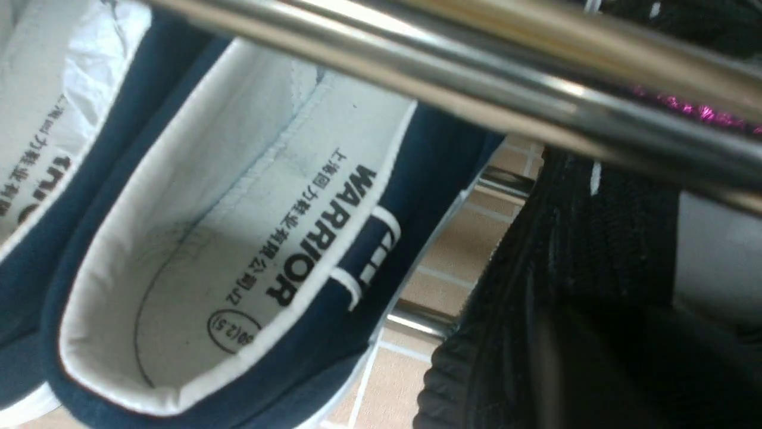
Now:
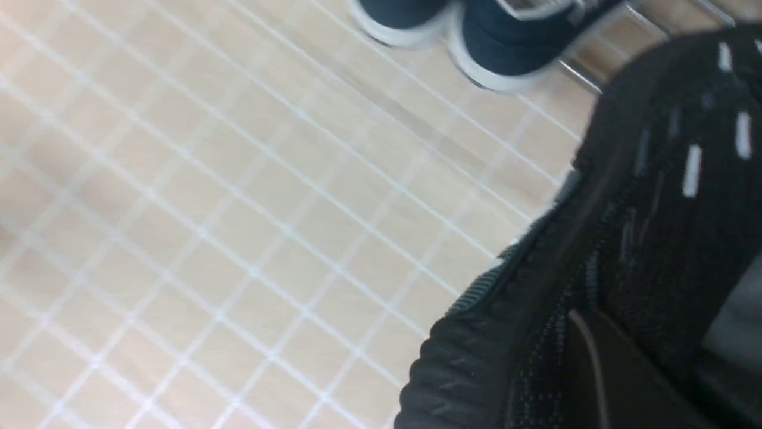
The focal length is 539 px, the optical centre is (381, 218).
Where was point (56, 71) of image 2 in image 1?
out of view
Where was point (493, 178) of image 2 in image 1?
out of view
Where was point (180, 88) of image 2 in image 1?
out of view
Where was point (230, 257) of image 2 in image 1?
out of view
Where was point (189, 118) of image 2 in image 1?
out of view
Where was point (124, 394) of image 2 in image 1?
out of view
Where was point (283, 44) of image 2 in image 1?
out of view
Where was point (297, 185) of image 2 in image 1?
out of view
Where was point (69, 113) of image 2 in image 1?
out of view
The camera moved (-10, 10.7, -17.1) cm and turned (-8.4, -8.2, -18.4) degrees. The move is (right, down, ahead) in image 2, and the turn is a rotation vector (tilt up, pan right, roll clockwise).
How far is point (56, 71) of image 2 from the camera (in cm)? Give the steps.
Match in image 1: out of view, so can't triangulate
Estimated depth ≈ 41.9 cm
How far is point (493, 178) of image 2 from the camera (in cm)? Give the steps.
Match in image 1: out of view, so can't triangulate
Estimated depth ≈ 41.3 cm
